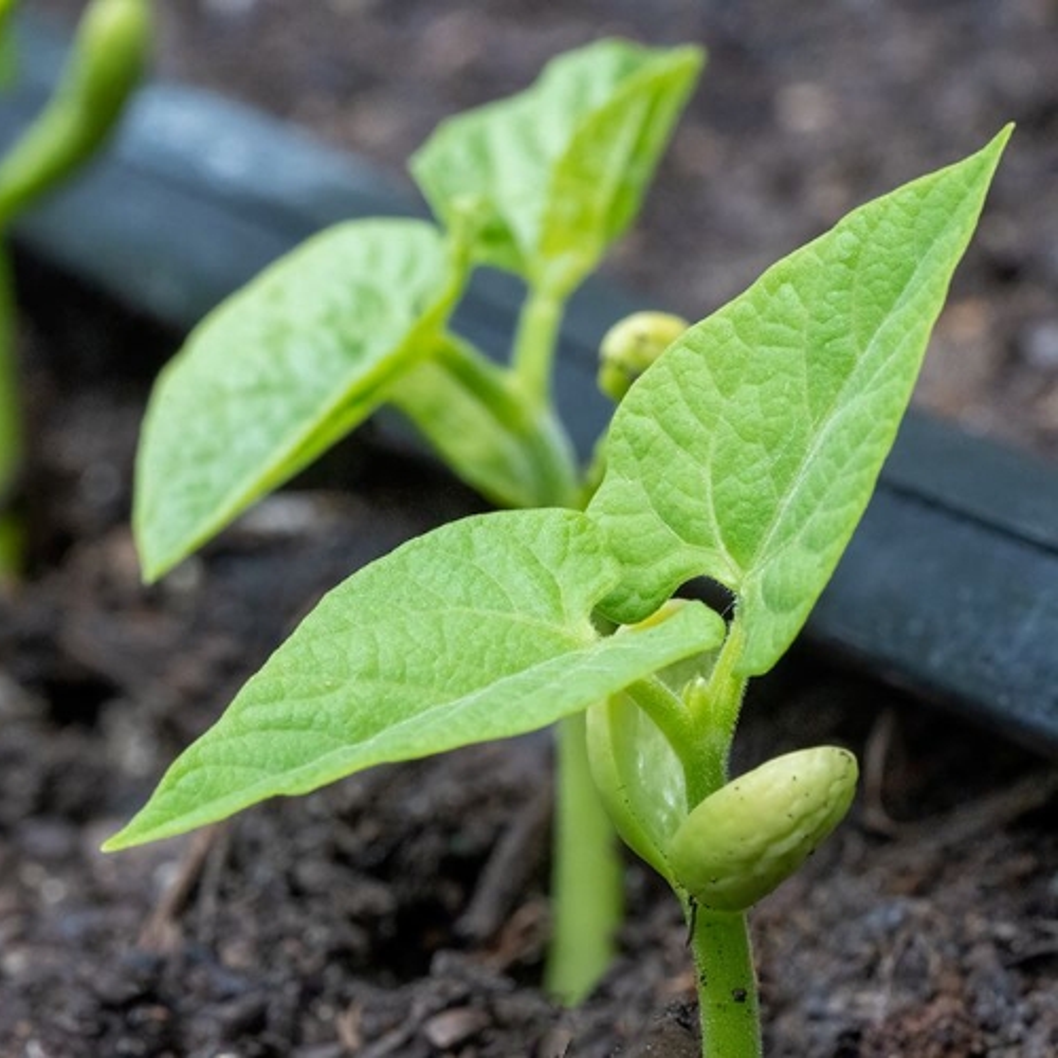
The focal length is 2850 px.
How far is the pale green seed pod at pixel x=760, y=828 from where the picture was taken? Measure in inches.
~8 inches
Tell me the distance between the camera and the green leaf at pixel x=424, y=663. Measure in inches.
~8 inches
Please tell me the depth of the point at x=940, y=536 as seen from the camera. Measure in inches.
~11 inches
What distance is the plant stem at pixel x=578, y=792 from the camera at? Measure in inches.
~11 inches
What's the z-distance of the young plant at pixel x=413, y=362 from the camera? Measure in inches.
~10 inches
which one closer to camera, the point at x=1, y=546 or the point at x=1056, y=896?
the point at x=1056, y=896
Checking: how far is the point at x=96, y=447 from my camera right now? Measure in inches.
~16 inches
The plant stem at pixel x=578, y=792 and the pale green seed pod at pixel x=760, y=828: distance? Measure in inches.
~3 inches
